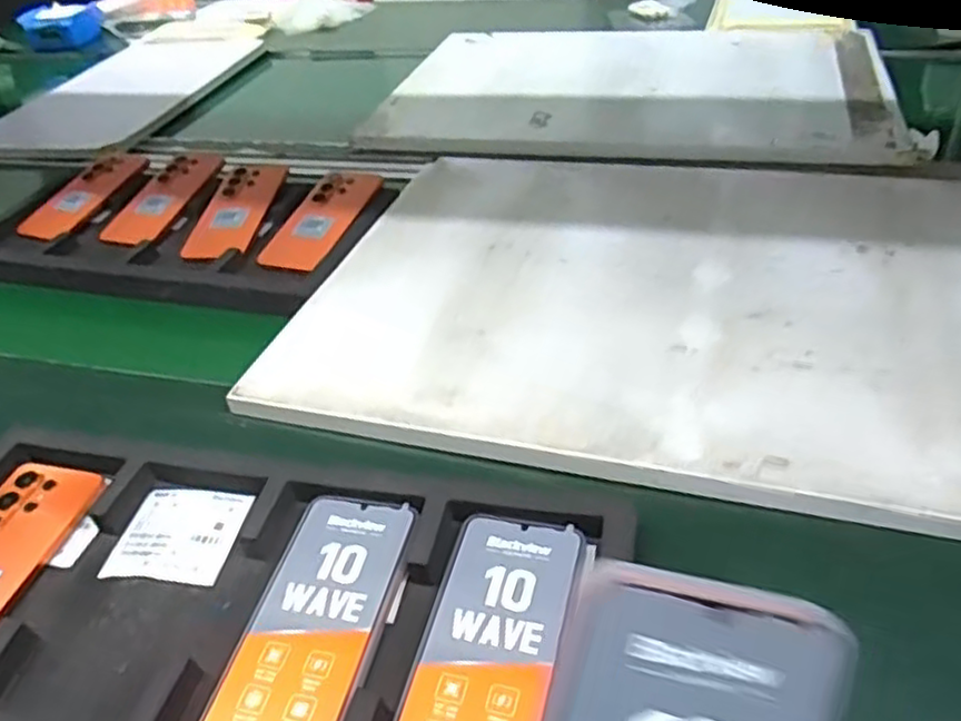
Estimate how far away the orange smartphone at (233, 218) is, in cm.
86.6
